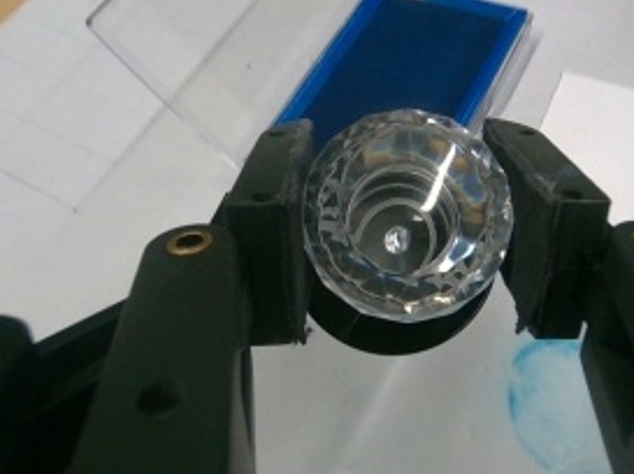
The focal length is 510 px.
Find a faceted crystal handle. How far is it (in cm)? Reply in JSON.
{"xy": [407, 205], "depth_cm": 9.2}
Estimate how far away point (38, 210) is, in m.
0.251
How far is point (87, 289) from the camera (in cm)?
22.6
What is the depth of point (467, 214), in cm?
9.0
